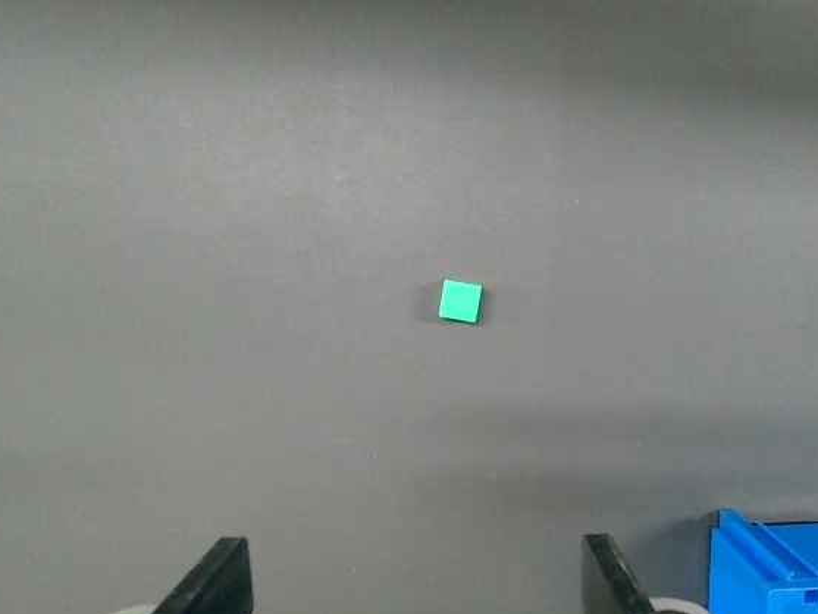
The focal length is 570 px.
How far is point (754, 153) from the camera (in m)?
0.547
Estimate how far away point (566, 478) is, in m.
0.602
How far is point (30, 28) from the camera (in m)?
0.529
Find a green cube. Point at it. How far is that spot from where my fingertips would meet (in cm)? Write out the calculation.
Where the fingertips would meet: at (418, 574), depth ≈ 16.4 cm
Green cube: at (460, 300), depth ≈ 54.4 cm
Forward = object depth - fingertip depth = 54.4 - 16.4 = 38.0 cm
Right of the fingertips ≈ 1.6 cm
Down from the fingertips ≈ -11.8 cm
Distance = sqrt(forward^2 + right^2 + down^2) = sqrt(38.0^2 + 1.6^2 + (-11.8)^2) = 39.8 cm
